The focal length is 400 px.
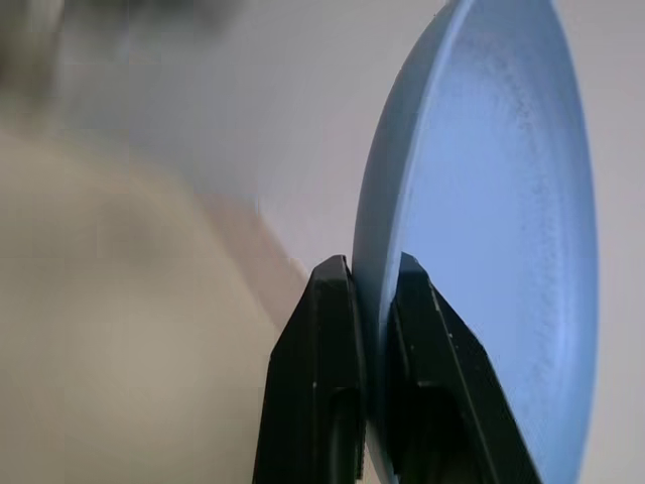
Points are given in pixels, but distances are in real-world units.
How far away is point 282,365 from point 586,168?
0.713ft

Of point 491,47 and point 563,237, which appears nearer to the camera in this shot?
point 491,47

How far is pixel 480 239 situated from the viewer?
0.15 m

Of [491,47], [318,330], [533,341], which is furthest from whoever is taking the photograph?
[533,341]

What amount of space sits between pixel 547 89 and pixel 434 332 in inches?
6.26

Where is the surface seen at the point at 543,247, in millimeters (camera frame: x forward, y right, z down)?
(195, 112, 3)

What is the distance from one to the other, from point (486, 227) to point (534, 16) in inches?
3.15

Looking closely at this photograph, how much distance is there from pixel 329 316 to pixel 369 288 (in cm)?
1.1

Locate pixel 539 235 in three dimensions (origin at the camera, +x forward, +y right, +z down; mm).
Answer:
(192, 108, -3)

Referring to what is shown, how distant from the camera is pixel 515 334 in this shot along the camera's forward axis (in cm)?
17.9

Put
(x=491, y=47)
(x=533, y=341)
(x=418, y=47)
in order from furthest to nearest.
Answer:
(x=533, y=341)
(x=491, y=47)
(x=418, y=47)

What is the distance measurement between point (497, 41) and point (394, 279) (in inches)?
4.52

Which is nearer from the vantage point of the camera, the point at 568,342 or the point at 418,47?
the point at 418,47

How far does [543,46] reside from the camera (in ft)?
0.52

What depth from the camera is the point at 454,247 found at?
137 mm

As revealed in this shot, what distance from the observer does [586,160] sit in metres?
0.21

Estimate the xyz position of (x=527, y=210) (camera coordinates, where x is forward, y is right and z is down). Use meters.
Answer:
(0.183, 0.097, -0.015)

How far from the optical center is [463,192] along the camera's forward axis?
14.2cm

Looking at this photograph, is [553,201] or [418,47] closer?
[418,47]

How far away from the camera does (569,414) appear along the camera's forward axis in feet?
0.64

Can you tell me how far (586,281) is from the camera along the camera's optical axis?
216 mm

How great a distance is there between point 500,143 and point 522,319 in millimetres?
81

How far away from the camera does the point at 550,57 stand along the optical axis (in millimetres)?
165
